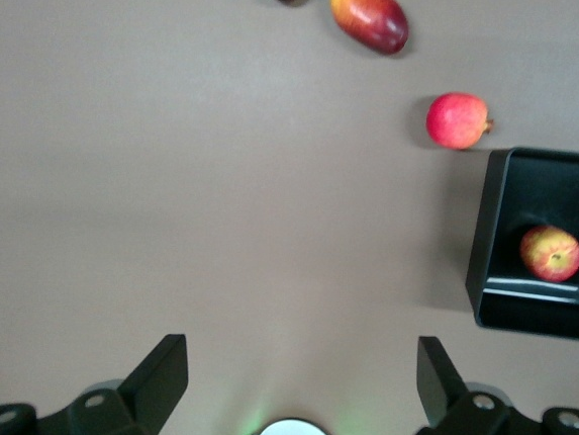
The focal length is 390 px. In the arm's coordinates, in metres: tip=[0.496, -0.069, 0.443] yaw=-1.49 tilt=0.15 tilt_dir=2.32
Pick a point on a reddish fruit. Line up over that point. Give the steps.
Reddish fruit: at (457, 117)
Going straight down, the gripper lands at: (353, 196)
Offset right in the image ≈ 0.138 m
Offset up in the image ≈ 0.112 m
Image right, in the arm's axes = (cos(yaw), sin(yaw)) = (cos(-1.49), sin(-1.49)) = (0.081, -0.997)
Image up, in the arm's axes = (-sin(yaw), cos(yaw)) = (0.997, 0.081)
Move = offset right × image right + offset up × image up = 0.138 × (0.081, -0.997) + 0.112 × (0.997, 0.081) = (0.123, -0.129) m
Goal = tip + move = (0.496, -0.069) + (0.123, -0.129) = (0.619, -0.198) m
Distance to move = √(0.123² + (-0.129)²) = 0.178 m
Already lined up (within 0.02 m)? 0.178 ≥ 0.02, so no
